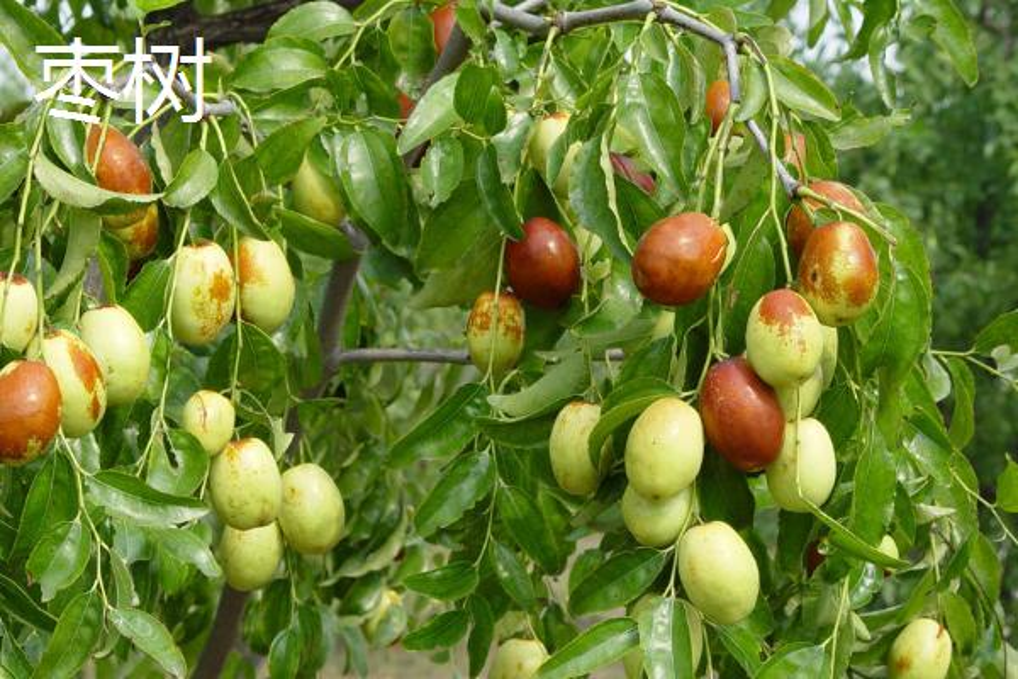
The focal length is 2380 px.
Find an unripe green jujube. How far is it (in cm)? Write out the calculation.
Pixel: (718, 572)
Opposite edges: (699, 527), (738, 620)
Size in pixels = sqrt((738 - 699)^2 + (620 - 527)^2) = 101 px
Real size ≈ 3.1 cm
Distance from the camera = focal length * real size / size in pixels = 2380 * 3.1 / 101 = 73.0 cm
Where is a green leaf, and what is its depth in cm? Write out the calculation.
Pixel: (598, 196)
Opposite edges: (584, 143), (615, 257)
Size in pixels = sqrt((615 - 584)^2 + (257 - 143)^2) = 118 px
Real size ≈ 3.9 cm
Distance from the camera = focal length * real size / size in pixels = 2380 * 3.9 / 118 = 78.7 cm
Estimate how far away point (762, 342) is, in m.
0.70
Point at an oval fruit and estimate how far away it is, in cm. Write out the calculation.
Pixel: (740, 415)
Opposite edges: (721, 362), (759, 469)
Size in pixels = sqrt((759 - 721)^2 + (469 - 362)^2) = 114 px
Real size ≈ 3.4 cm
Distance from the camera = focal length * real size / size in pixels = 2380 * 3.4 / 114 = 71.0 cm
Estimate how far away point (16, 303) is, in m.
0.72
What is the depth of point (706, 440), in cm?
73.8
